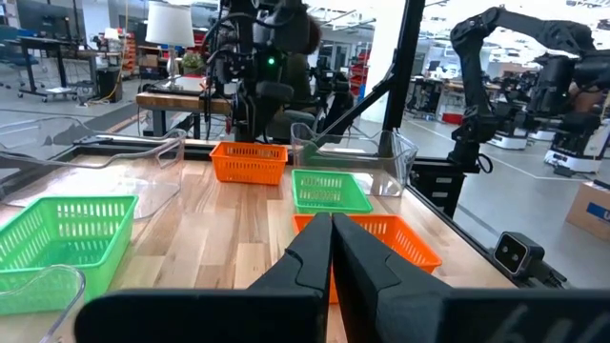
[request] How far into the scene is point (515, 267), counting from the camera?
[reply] Around 404 mm.
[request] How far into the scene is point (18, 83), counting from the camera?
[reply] Around 4686 mm.
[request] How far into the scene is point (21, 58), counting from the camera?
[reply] Around 4601 mm.
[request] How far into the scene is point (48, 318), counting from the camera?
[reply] Around 286 mm.
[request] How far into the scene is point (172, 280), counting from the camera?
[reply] Around 350 mm.
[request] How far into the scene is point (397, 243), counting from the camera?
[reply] Around 434 mm.
